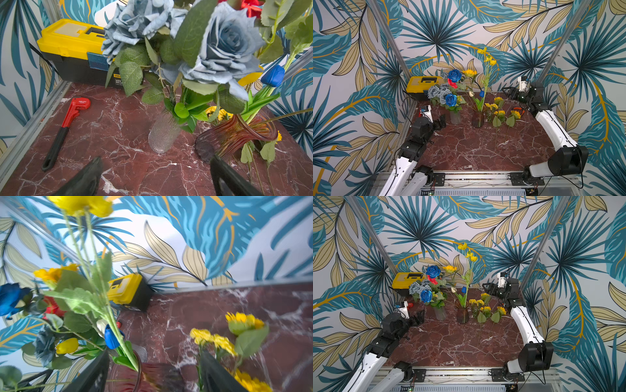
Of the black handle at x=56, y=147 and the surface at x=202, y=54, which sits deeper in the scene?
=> black handle at x=56, y=147
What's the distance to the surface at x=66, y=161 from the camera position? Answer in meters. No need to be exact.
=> 0.30
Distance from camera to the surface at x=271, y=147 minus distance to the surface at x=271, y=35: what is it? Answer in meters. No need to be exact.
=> 0.28
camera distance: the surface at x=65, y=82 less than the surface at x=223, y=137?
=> no
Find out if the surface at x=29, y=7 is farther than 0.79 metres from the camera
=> no
